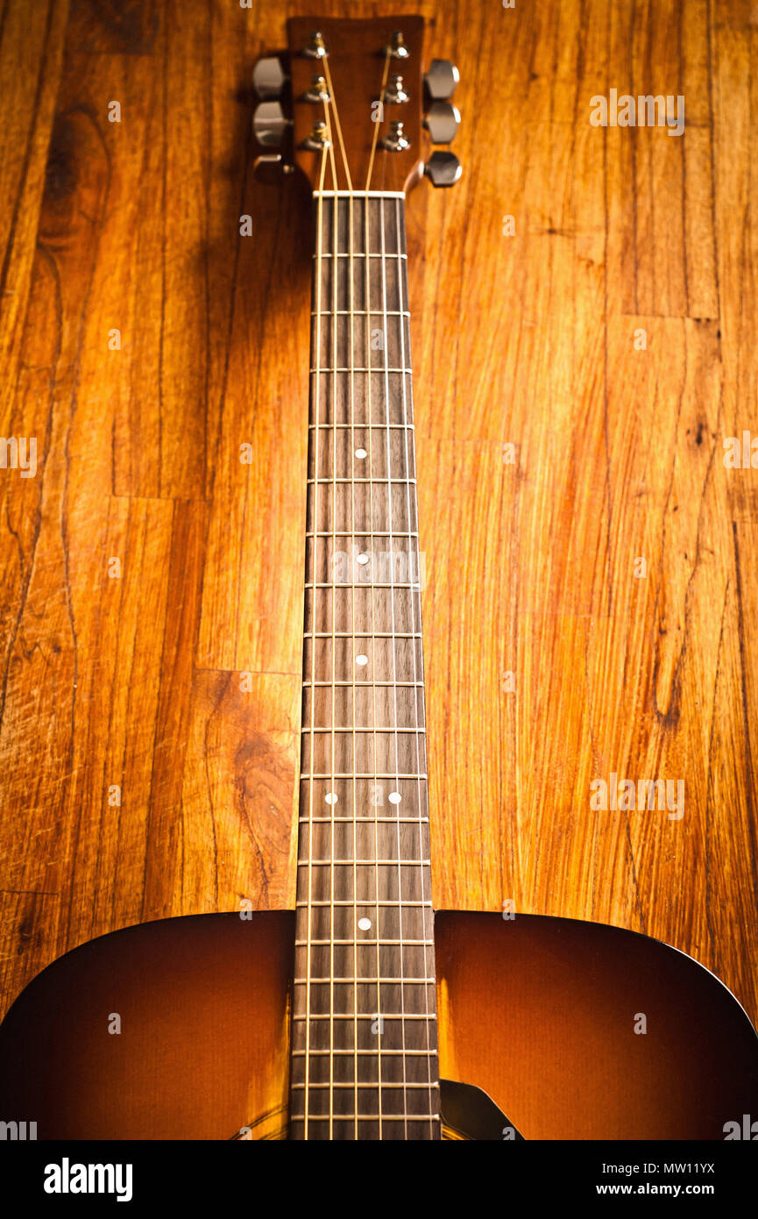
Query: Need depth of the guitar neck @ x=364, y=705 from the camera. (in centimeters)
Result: Approx. 51.6 cm
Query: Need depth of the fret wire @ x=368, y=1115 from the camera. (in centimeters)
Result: Approx. 47.3 cm
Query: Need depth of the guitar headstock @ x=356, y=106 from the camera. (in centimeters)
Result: Approx. 59.2 cm
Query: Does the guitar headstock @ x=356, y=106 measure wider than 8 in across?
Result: No
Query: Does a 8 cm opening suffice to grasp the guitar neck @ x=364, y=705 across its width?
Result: Yes
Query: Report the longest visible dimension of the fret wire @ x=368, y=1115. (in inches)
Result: Approx. 2.2 in
